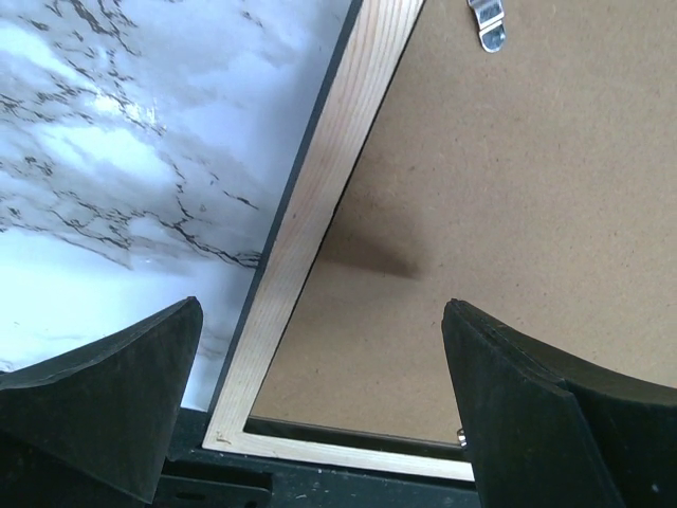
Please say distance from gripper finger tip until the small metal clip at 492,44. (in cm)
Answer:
10.4 cm.
